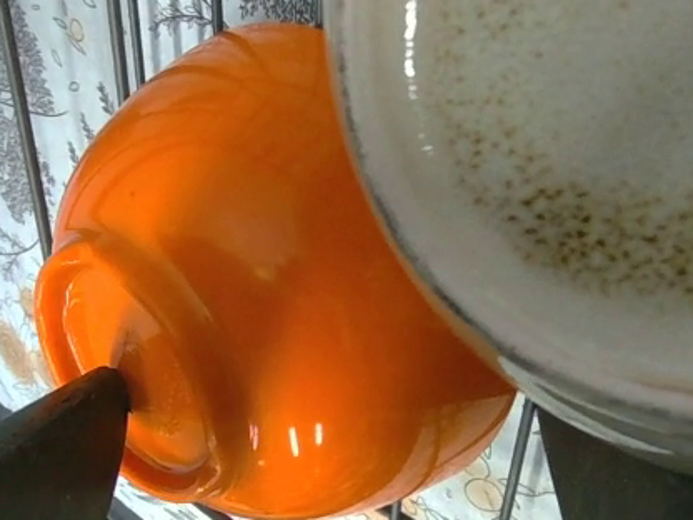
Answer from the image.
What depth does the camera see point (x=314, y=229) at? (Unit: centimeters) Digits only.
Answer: 12.1
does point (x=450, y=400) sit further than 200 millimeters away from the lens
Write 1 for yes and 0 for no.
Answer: 0
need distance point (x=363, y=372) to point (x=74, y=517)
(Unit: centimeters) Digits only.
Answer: 5.3
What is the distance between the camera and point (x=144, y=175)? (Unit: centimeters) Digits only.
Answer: 12.9
